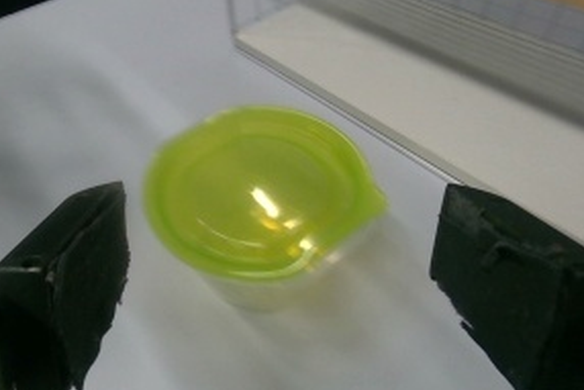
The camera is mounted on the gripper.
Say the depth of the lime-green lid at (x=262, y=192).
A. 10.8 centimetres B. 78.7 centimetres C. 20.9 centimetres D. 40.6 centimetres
C
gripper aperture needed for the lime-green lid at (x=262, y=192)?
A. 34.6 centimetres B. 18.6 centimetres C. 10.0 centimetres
C
